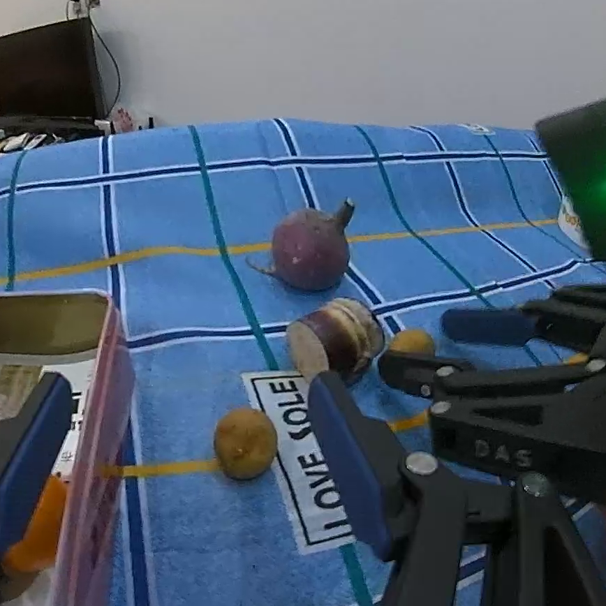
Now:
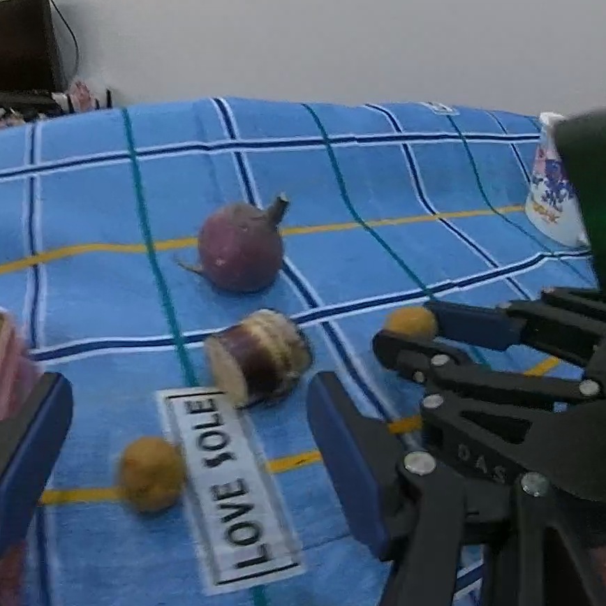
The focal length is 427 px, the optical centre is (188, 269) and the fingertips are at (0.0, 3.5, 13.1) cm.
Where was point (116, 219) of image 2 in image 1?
[190, 225]
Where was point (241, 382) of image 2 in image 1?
[323, 360]
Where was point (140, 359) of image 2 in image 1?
[224, 346]
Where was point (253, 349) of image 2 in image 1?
[334, 331]
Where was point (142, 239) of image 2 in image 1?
[215, 243]
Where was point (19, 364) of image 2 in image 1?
[116, 348]
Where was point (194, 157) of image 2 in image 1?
[260, 171]
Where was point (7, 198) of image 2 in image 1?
[82, 203]
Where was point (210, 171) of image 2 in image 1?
[275, 184]
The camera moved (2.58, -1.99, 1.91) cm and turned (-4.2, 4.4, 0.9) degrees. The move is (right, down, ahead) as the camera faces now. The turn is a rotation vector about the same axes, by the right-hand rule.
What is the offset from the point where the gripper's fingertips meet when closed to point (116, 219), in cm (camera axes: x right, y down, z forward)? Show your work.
Same point in image 1: (190, 225)
Lens distortion: small
Without the rotation = (190, 225) rotated by (4.2, -4.4, -0.9) degrees = (156, 193)
Disparity in x = 156 - 116 = 40 px
Pixels from centre = 156 - 188 = -32 px
Depth = (focal length * move right - pixels from centre * move ahead) / disparity = (427 * 2.58 - (-32) * 1.91) / 40 = (1101.66 - (-61.12)) / 40 = 1162.78 / 40 = 29.1 cm
Right of the camera = (x - centre x) * depth / focal length = (116 - 188) * 29.1 / 427 = -4.9 cm
Down from the camera = (y - centre y) * depth / focal length = (219 - 269) * 29.1 / 427 = -3.4 cm
From the fingertips = (right, down, depth) - fingertips = (-4.9, -3.4, 29.1) - (0.0, 3.5, 13.1) = (-4.9, -6.9, 16.0) cm
Between the fingers? no
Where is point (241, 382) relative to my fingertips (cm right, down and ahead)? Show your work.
Same point in image 1: (323, 360)
Lens distortion: small
Without the rotation = (323, 360) rotated by (4.2, -4.4, -0.9) degrees = (287, 324)
Disparity in y = 324 - 382 = -58 px
Pixels from centre = 324 - 269 = 55 px
Depth = (focal length * move down - pixels from centre * move ahead) / disparity = (427 * (-1.99) - 55 * 1.91) / (-58) = (-849.73 - 105.05) / (-58) = -954.78 / (-58) = 16.5 cm
Right of the camera = (x - centre x) * depth / focal length = (241 - 188) * 16.5 / 427 = 2.0 cm
Down from the camera = (y - centre y) * depth / focal length = (382 - 269) * 16.5 / 427 = 4.4 cm
From the fingertips = (right, down, depth) - fingertips = (2.0, 4.4, 16.5) - (0.0, 3.5, 13.1) = (2.0, 0.9, 3.4) cm
Between the fingers? no
